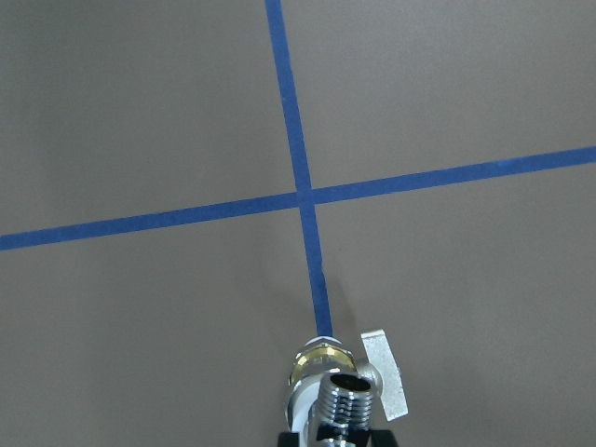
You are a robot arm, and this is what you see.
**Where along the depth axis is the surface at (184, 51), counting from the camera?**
approximately 28.1cm

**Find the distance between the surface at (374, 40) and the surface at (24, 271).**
approximately 27.9cm

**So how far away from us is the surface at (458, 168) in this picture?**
approximately 27.2cm

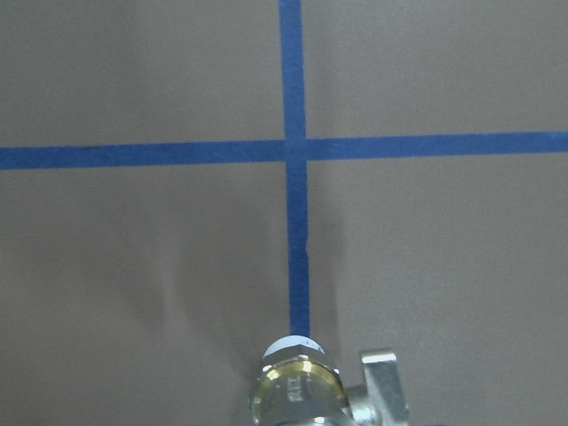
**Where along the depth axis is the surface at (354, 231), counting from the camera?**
approximately 19.9cm

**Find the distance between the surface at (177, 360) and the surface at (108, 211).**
approximately 8.0cm

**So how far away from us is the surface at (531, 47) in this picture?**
approximately 19.2cm

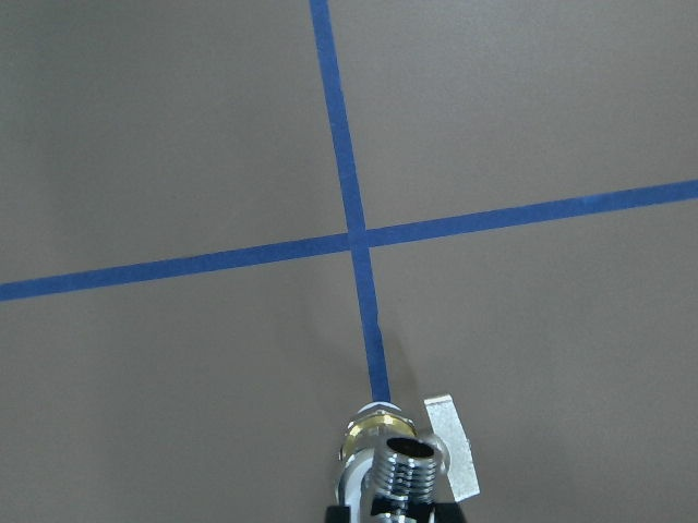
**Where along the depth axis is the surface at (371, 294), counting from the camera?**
approximately 27.8cm

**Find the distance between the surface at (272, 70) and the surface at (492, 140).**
approximately 12.8cm

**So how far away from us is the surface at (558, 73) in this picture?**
approximately 27.1cm

